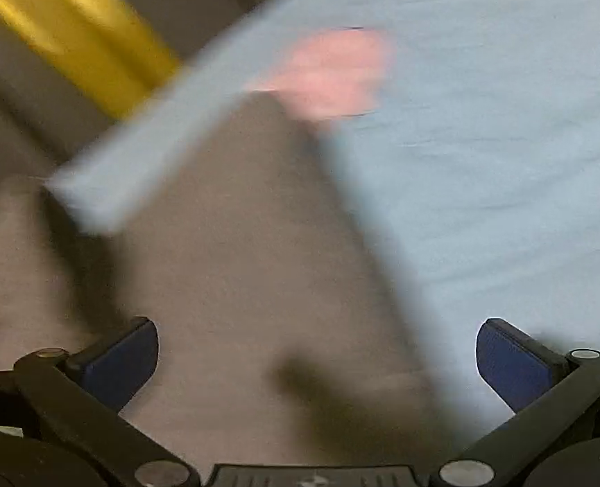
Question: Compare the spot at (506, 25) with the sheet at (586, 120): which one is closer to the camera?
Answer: The sheet at (586, 120)

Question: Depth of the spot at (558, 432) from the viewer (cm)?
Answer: Approximately 6.5cm

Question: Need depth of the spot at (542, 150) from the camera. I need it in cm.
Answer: Approximately 26.3cm

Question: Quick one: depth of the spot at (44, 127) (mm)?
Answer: Approximately 1309mm

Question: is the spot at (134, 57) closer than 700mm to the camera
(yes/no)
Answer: No

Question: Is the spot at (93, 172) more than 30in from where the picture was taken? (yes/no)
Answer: No

